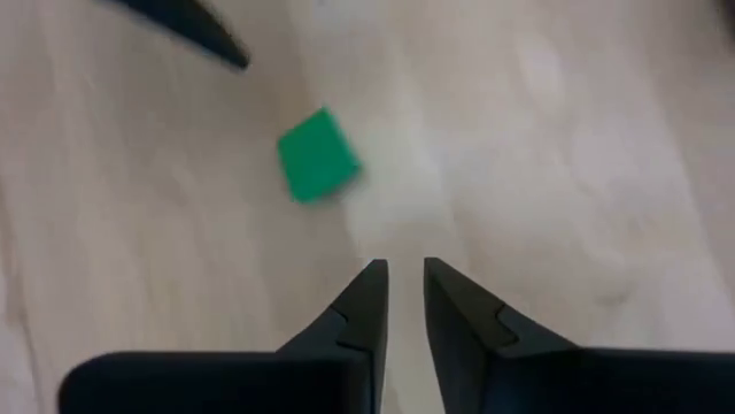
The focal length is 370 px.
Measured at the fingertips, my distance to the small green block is seven centimetres.
